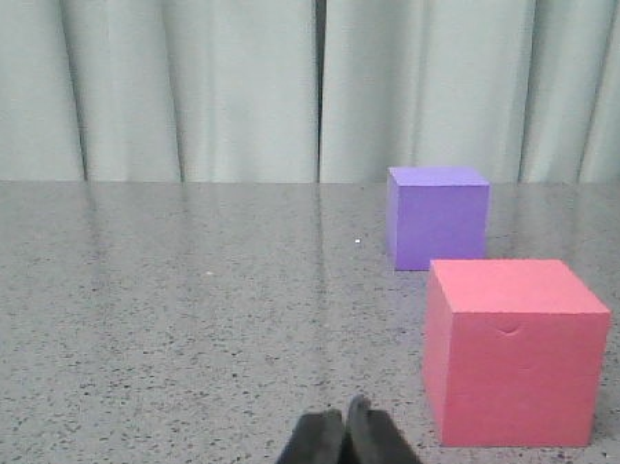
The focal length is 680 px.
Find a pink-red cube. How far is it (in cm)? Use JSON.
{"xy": [514, 327], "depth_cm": 25.6}
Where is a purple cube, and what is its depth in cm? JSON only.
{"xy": [438, 205], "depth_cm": 44.7}
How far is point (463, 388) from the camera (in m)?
0.267
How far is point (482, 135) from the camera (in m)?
0.686
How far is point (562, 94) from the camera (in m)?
0.674
